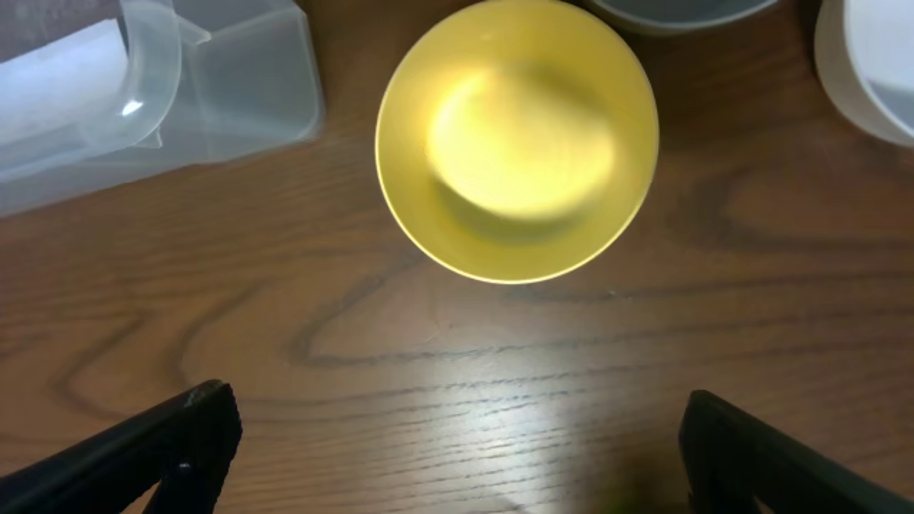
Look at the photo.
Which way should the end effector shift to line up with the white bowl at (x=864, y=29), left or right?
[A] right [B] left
A
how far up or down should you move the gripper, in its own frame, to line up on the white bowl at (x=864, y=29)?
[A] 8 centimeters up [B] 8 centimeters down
A
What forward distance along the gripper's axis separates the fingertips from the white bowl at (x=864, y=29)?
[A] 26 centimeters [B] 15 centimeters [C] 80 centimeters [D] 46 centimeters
B
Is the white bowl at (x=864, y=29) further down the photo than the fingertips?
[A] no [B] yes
A
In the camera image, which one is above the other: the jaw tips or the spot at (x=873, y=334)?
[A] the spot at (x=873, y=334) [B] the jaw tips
A
